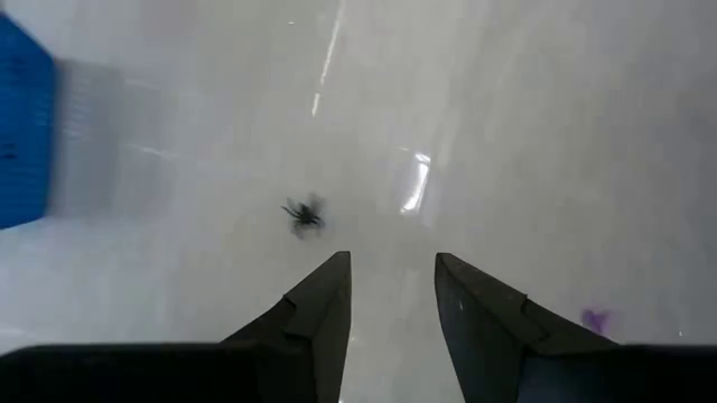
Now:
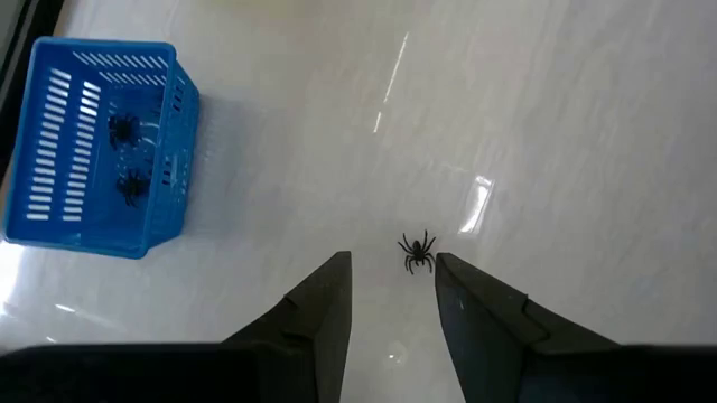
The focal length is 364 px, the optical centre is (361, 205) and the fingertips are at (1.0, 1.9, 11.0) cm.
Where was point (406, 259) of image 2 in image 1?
[293, 224]
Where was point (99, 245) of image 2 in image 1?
out of view
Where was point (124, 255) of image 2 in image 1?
out of view
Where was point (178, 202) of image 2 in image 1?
[38, 178]
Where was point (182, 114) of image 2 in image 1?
[31, 87]
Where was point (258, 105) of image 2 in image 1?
[130, 70]
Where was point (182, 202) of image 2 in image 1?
[42, 178]
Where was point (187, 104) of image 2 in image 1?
[38, 75]
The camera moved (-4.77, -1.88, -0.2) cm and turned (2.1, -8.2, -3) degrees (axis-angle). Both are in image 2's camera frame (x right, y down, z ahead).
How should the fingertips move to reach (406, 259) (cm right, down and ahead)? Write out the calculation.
In image 1: (293, 224)
Lens distortion: small
Without the rotation = (293, 224) rotated by (-2.1, 8.2, 3) degrees = (345, 235)
Disparity in x = 345 - 406 = -61 px
Pixels from centre = 345 - 361 = -16 px
Depth = (focal length * move right - pixels from centre * move ahead) / disparity = (364 * (-4.77) - (-16) * (-0.2)) / (-61) = (-1736.28 - 3.2) / (-61) = -1739.48 / (-61) = 28.5 cm
Right of the camera = (x - centre x) * depth / focal length = (406 - 361) * 28.5 / 364 = 3.5 cm
Down from the camera = (y - centre y) * depth / focal length = (259 - 205) * 28.5 / 364 = 4.2 cm
Offset = (right, down, depth) - fingertips = (3.5, 4.2, 28.5) - (1.0, 1.9, 11.0) = (2.5, 2.3, 17.5) cm
Would closing now pinch that exact spot? no
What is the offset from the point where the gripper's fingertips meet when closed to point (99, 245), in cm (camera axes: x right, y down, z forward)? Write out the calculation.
In image 1: out of view, so can't triangulate
Depth: about 25.5 cm
Right of the camera: about -18.6 cm
Down from the camera: about 2.9 cm
Offset = (right, down, depth) - fingertips = (-18.6, 2.9, 25.5) - (1.0, 1.9, 11.0) = (-19.6, 1.0, 14.5) cm
Would closing now pinch that exact spot? no
